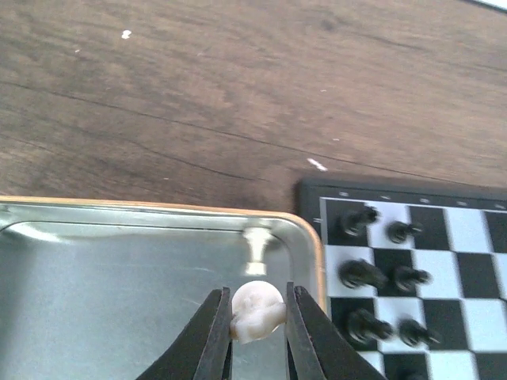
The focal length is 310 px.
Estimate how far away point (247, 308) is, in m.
0.10
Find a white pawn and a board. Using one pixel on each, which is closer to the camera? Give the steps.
White pawn: pixel (259, 310), depth ≈ 9.7 cm
Board: pixel (460, 247), depth ≈ 21.8 cm
Compare the depths: 9.7 < 21.8
Answer: white pawn
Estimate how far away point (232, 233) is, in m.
0.21
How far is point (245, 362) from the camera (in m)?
0.18
